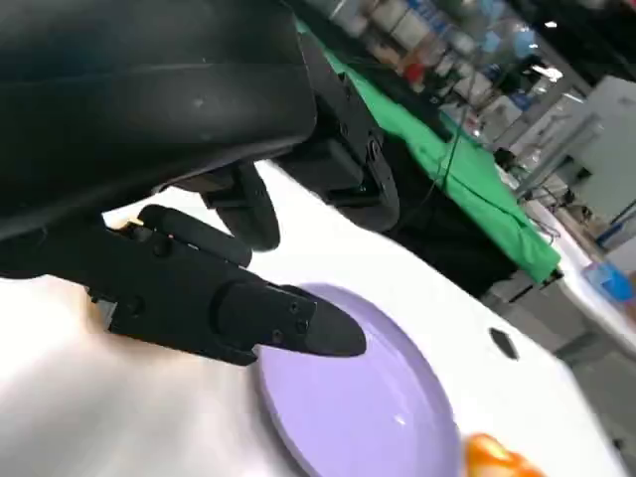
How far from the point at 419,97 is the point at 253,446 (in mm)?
1044

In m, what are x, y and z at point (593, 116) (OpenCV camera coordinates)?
(0.835, -0.383, 1.195)

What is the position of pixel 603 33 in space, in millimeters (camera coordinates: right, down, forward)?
(3320, -2461, 4583)

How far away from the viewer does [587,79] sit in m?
4.798

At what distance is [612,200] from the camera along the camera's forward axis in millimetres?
1032

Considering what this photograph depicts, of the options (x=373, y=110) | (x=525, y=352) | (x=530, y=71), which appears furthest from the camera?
(x=530, y=71)

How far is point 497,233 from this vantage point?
0.808 m

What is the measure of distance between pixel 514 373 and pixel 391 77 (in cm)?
80.4

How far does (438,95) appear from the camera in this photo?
1.210 metres

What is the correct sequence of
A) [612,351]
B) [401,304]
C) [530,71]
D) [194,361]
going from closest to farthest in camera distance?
[194,361] → [401,304] → [612,351] → [530,71]

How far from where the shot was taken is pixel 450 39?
44.87 inches

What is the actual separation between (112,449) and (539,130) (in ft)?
18.620

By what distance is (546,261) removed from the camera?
2.690 ft

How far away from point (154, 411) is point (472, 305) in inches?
21.28

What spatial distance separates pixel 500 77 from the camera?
16.343ft

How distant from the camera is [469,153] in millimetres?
1125

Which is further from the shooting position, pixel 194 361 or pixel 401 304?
pixel 401 304

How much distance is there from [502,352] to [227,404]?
1.538 ft

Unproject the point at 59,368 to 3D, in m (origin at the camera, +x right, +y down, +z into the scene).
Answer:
(-0.145, 0.070, 0.212)

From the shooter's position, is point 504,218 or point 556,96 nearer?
point 504,218

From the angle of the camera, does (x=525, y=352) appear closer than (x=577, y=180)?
Yes

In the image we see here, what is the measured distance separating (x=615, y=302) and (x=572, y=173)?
0.410 metres

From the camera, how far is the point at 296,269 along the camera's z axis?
41.3 cm
